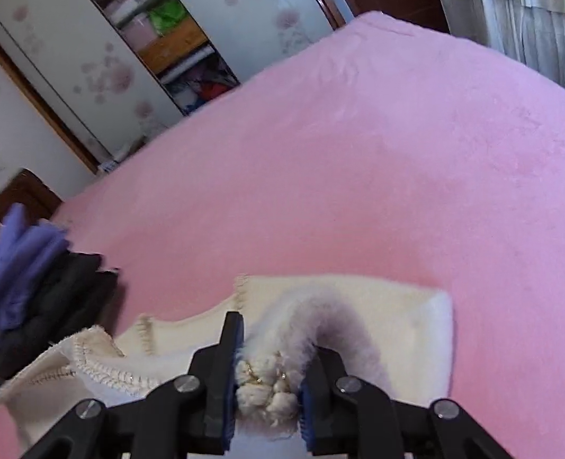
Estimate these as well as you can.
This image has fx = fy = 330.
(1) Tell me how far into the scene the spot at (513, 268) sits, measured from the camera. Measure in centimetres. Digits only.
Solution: 23.2
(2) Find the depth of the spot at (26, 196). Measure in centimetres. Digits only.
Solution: 149.9
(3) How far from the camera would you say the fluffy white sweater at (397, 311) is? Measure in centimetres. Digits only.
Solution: 26.3
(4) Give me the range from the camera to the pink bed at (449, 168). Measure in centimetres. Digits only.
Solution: 35.1
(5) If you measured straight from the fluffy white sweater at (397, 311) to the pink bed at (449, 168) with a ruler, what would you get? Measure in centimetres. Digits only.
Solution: 19.9
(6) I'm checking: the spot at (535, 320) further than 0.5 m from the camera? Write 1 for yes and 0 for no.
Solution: 0
